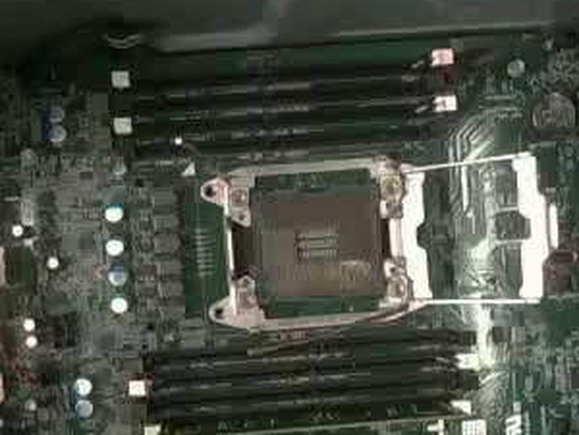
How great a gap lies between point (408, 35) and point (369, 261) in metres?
0.105

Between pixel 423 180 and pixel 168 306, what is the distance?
0.129 m

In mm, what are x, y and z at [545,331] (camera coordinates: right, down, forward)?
(120, 54, 368)

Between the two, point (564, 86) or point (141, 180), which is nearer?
point (141, 180)

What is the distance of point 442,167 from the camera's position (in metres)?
0.362

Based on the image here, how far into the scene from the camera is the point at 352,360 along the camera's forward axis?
1.159 feet

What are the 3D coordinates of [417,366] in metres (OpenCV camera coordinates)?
(0.059, 0.069, 0.356)

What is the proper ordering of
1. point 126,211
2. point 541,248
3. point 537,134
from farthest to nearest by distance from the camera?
point 537,134 → point 126,211 → point 541,248

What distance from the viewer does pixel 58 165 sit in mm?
344

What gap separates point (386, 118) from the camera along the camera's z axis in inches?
14.18

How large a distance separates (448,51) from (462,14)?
0.66 inches

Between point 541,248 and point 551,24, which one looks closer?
point 541,248

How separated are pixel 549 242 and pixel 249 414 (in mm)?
149

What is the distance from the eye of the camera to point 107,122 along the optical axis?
0.346 metres

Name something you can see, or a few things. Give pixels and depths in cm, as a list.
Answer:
- green motherboard (82,379): 33.1 cm
- open processor socket (309,244): 35.4 cm

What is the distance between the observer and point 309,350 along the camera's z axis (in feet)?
1.153

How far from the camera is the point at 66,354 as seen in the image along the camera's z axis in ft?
1.114

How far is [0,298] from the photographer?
12.66 inches
